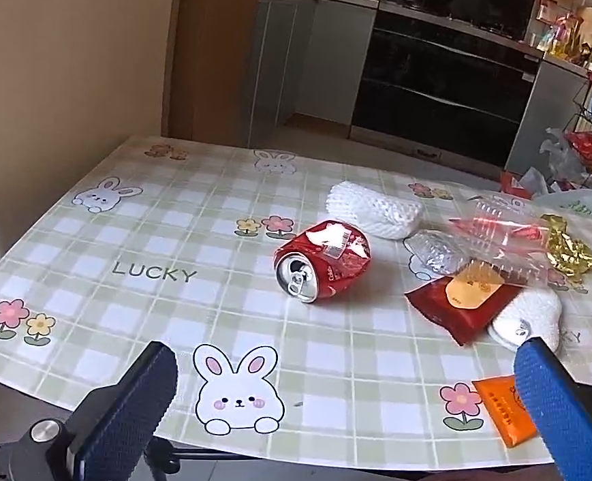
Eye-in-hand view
Is the surface at (126,217) or the surface at (507,135) the nearer one? Answer: That's the surface at (126,217).
Is the surface at (425,445) or the surface at (391,30) the nearer one? Answer: That's the surface at (425,445).
Is the surface at (383,20) or the surface at (501,314) the nearer one? Answer: That's the surface at (501,314).
Where along the depth axis is the surface at (383,391), counting from the camera? Answer: Roughly 0.349 m from the viewpoint.
How far apart, point to point, are the surface at (126,217) and the surface at (391,30)? Answer: Best guess: 1.912 m.
how far the surface at (425,445) from the surface at (501,314) Answer: Best guess: 0.198 m.
